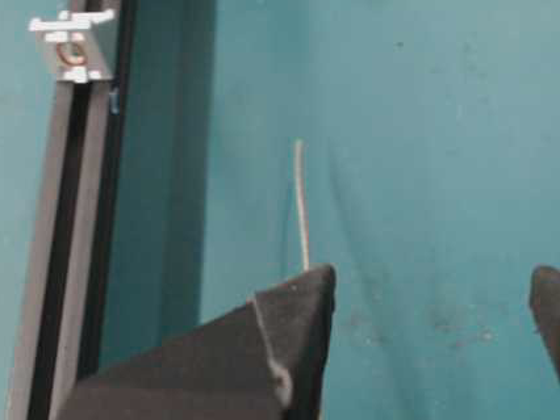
<question>So which is further, the spot at pixel x=101, y=135 or the spot at pixel x=51, y=408?</question>
<answer>When the spot at pixel x=101, y=135 and the spot at pixel x=51, y=408 are compared by camera distance, the farther is the spot at pixel x=101, y=135.</answer>
<question>Find the distance between the spot at pixel x=271, y=75 and the camera.</question>
<answer>The distance between the camera and the spot at pixel x=271, y=75 comes out to 0.339 metres.</answer>
<question>What's the length of the vector from the spot at pixel x=408, y=40 to the spot at pixel x=288, y=145?</question>
<answer>A straight line from the spot at pixel x=408, y=40 to the spot at pixel x=288, y=145 would be 0.067 metres long.</answer>
